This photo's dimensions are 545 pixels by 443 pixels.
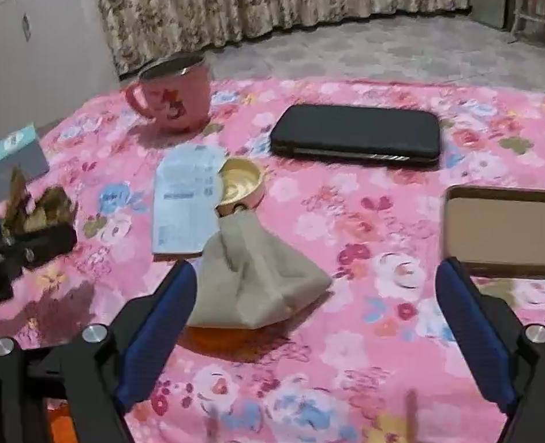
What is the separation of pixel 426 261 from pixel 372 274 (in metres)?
0.036

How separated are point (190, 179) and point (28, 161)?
0.809 feet

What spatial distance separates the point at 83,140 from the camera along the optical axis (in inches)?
16.22

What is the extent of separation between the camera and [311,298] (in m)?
0.193

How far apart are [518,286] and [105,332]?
210 millimetres

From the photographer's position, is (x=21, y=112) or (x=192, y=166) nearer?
(x=192, y=166)

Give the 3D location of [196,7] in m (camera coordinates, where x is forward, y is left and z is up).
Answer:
(1.914, 0.521, 1.315)

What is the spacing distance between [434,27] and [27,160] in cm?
256.4

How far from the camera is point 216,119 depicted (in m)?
0.383

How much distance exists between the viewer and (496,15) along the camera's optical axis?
191.5 centimetres

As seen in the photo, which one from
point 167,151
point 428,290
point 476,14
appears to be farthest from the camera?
point 476,14

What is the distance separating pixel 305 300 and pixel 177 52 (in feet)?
7.547

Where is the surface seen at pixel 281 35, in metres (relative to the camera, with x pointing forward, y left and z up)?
(2.198, -0.039, 1.260)

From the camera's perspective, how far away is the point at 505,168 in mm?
244

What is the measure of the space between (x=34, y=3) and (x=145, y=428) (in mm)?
1789

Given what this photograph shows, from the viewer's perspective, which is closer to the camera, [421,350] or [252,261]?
[421,350]

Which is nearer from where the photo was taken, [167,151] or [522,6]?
[167,151]

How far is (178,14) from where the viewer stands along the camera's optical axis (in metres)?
1.922

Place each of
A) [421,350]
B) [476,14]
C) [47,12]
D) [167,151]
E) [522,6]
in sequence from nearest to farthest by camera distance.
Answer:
[421,350]
[167,151]
[47,12]
[522,6]
[476,14]

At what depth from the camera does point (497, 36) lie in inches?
72.18

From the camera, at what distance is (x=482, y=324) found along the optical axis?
3.12 inches

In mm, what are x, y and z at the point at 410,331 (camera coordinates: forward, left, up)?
(177, -72, -62)

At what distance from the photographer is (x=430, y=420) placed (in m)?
0.134
